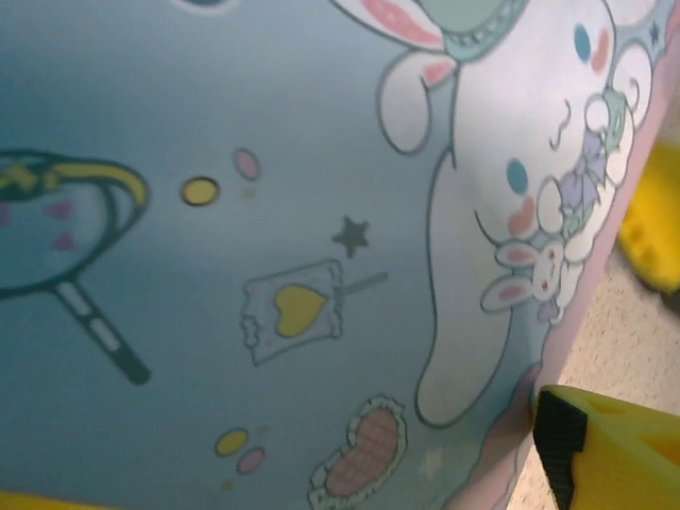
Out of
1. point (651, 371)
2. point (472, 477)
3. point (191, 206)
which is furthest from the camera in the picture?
point (651, 371)

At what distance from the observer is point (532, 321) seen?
88mm

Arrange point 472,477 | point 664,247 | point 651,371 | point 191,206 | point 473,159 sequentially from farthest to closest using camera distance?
point 651,371 → point 664,247 → point 472,477 → point 473,159 → point 191,206

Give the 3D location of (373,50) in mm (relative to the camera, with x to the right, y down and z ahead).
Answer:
(4, -27, 55)

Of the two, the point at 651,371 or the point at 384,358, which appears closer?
the point at 384,358

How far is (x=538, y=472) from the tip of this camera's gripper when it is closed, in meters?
0.219

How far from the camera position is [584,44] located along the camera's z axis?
0.264 feet

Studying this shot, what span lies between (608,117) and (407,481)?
0.291ft

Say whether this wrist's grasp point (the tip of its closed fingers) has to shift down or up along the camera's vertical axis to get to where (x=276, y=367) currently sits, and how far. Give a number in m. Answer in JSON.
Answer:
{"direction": "up", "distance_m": 0.018}

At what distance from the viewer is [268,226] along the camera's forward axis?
0.053 meters

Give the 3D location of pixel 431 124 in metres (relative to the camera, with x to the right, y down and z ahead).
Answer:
(0.014, -0.019, 0.062)

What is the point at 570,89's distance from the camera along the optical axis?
0.264 ft

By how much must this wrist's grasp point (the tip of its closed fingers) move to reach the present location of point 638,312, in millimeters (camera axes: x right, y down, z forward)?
(223, 10, 215)

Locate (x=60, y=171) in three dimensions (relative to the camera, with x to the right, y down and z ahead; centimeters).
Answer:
(-2.8, -0.8, 4.1)

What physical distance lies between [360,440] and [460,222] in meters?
0.042

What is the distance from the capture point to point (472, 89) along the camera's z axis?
65 millimetres

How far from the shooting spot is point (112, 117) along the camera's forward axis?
4.3cm

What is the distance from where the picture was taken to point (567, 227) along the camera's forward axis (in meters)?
0.087

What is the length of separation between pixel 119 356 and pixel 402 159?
0.149ft

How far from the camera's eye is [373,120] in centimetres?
5.7

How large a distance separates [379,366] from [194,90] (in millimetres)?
49

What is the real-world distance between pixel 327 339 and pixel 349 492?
3.5cm

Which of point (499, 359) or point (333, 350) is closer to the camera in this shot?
point (333, 350)

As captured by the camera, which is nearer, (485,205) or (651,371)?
(485,205)

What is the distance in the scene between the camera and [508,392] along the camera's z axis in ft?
0.300

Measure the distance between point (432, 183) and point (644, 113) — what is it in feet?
0.231

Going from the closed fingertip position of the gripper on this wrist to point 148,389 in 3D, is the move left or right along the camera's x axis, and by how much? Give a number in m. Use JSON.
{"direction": "left", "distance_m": 0.025}
